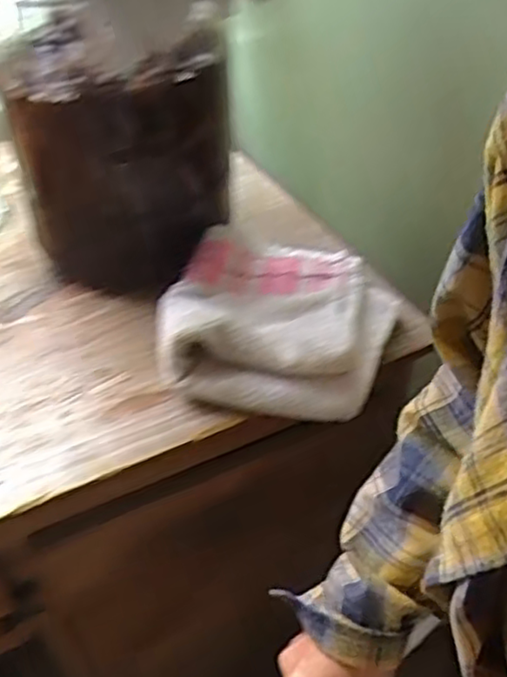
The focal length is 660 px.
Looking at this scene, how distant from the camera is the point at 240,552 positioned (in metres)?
0.703

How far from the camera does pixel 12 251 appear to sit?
0.725 meters

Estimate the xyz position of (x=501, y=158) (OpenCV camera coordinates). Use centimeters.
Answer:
(10.2, -7.3, 30.0)

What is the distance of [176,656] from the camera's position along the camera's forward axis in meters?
0.783

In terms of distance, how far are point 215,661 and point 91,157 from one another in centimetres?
62.3

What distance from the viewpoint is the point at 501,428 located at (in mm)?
284

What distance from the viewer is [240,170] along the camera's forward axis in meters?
0.801

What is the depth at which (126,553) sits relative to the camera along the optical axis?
577 mm

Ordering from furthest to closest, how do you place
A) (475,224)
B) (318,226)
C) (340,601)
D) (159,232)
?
(318,226) → (159,232) → (340,601) → (475,224)

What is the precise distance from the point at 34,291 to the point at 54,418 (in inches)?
7.36

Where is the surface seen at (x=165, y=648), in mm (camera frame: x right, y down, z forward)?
(-108, 379, 768)

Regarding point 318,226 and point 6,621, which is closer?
point 6,621

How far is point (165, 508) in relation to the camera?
0.561 metres

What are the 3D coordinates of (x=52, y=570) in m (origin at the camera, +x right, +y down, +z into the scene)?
(-0.172, 0.199, 0.534)

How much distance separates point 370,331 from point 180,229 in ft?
0.671

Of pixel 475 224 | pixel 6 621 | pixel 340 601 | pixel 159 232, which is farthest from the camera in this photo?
pixel 159 232

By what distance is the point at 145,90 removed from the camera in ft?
1.777

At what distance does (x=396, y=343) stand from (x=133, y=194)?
10.43 inches

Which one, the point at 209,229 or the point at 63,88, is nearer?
the point at 63,88

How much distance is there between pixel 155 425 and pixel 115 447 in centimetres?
3.9

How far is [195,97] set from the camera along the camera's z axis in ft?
1.888

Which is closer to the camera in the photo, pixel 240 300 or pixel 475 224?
pixel 475 224

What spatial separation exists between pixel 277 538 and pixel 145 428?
274 mm
